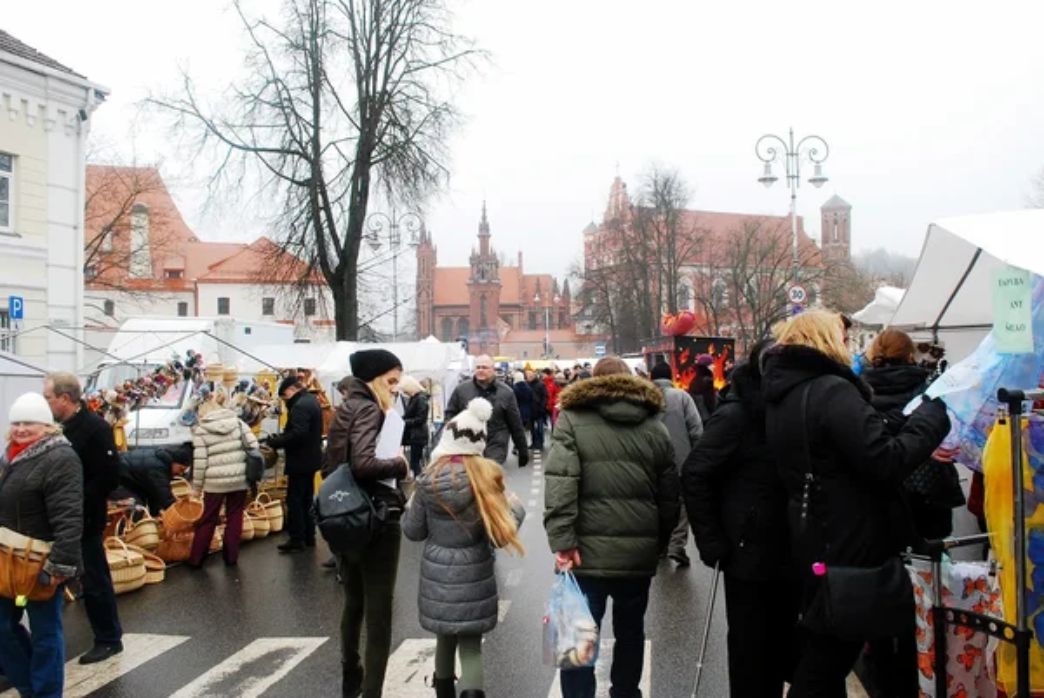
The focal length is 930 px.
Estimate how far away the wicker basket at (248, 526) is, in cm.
1132.0
